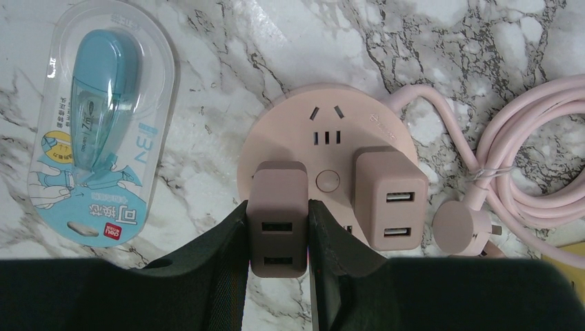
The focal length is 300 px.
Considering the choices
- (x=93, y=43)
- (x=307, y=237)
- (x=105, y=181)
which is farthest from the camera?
(x=105, y=181)

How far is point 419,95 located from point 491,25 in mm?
59

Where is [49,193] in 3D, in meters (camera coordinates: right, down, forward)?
(-0.172, 0.017, 0.207)

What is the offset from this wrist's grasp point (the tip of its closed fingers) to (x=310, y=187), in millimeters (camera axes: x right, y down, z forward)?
(16, -7, 26)

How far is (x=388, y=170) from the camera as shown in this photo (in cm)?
13.5

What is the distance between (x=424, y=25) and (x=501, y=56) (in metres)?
0.053

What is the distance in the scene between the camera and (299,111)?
0.528 ft

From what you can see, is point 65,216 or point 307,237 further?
point 65,216

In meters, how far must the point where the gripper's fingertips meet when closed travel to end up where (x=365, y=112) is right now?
0.068

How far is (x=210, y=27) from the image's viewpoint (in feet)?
0.575

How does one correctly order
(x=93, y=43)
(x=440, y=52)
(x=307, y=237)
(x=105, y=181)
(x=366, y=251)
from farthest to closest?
1. (x=105, y=181)
2. (x=440, y=52)
3. (x=93, y=43)
4. (x=307, y=237)
5. (x=366, y=251)

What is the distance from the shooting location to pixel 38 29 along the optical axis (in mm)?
174

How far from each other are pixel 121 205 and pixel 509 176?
0.859 ft

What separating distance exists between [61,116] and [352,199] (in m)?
0.191

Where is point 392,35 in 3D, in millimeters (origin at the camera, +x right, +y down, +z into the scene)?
(59, -80, 178)

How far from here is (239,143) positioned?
7.83 inches

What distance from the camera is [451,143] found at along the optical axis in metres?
0.202

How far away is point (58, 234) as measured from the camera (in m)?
0.221

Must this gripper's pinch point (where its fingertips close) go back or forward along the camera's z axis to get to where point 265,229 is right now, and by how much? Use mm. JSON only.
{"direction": "back", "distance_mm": 28}

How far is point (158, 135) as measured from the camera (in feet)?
0.639

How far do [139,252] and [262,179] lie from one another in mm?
149

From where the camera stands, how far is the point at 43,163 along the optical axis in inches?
7.85

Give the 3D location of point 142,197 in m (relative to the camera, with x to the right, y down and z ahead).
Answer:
(-0.107, 0.020, 0.209)

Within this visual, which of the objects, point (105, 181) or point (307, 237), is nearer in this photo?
point (307, 237)

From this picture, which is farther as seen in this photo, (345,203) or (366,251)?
(345,203)

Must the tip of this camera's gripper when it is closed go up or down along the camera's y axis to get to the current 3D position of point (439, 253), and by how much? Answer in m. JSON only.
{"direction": "down", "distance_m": 0.047}

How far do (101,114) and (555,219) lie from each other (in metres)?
0.302
